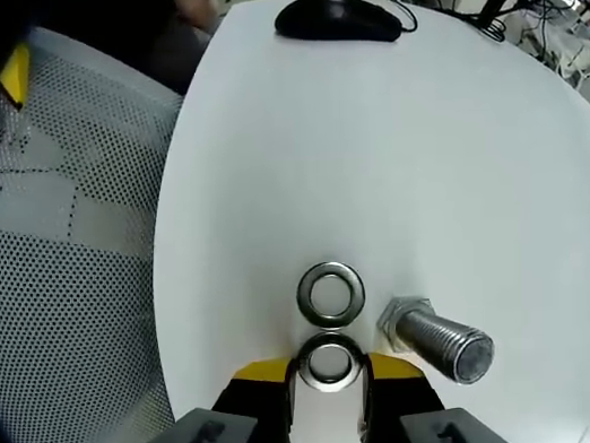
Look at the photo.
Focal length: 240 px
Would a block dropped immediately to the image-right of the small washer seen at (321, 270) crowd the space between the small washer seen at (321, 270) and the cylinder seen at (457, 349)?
yes
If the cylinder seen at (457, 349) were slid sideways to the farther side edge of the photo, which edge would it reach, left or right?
left
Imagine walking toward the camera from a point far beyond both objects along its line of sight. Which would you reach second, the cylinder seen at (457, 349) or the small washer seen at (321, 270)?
the cylinder
